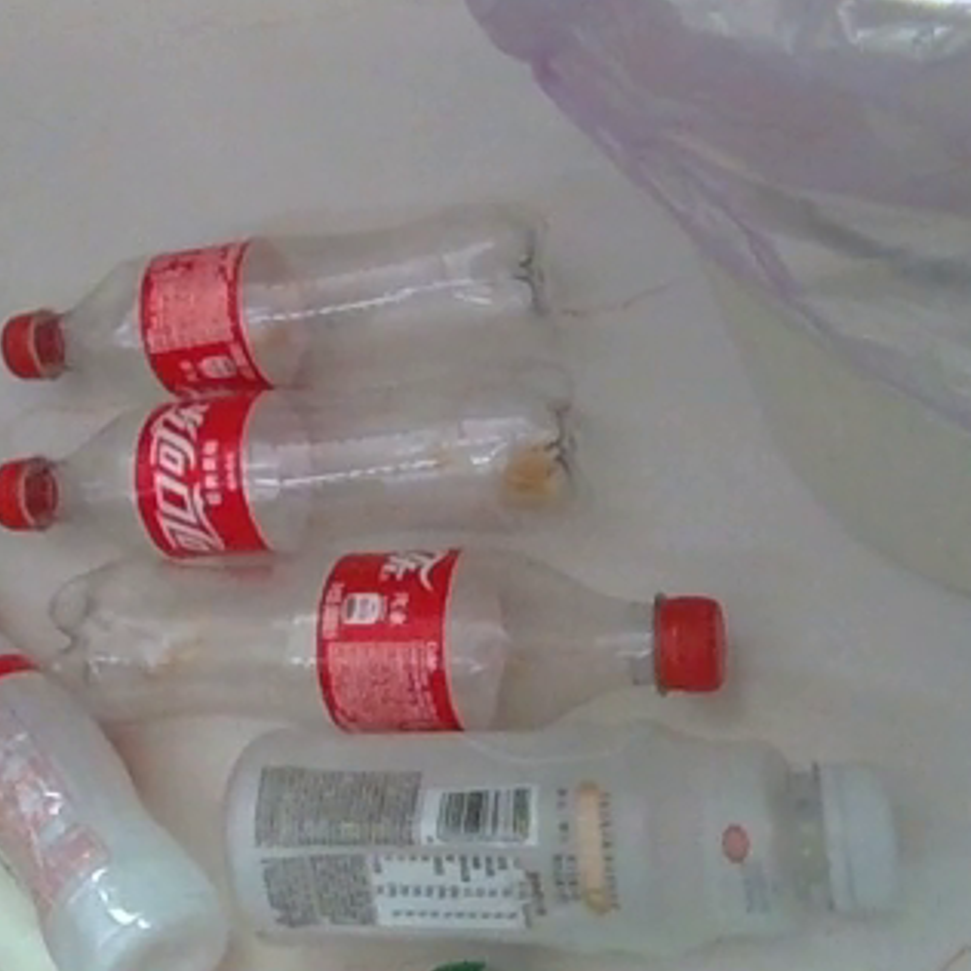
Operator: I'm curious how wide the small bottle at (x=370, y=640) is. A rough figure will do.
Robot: approx. 6 centimetres
